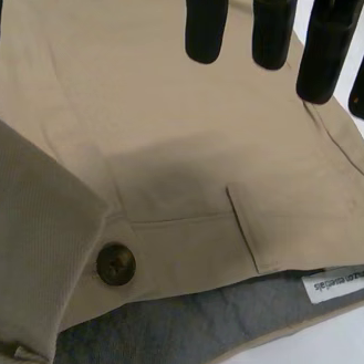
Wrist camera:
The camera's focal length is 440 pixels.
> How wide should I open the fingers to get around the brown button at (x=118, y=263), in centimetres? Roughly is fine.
2 centimetres
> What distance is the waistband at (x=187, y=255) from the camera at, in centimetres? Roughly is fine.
23 centimetres
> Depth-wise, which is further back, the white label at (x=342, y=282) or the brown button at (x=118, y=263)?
the white label
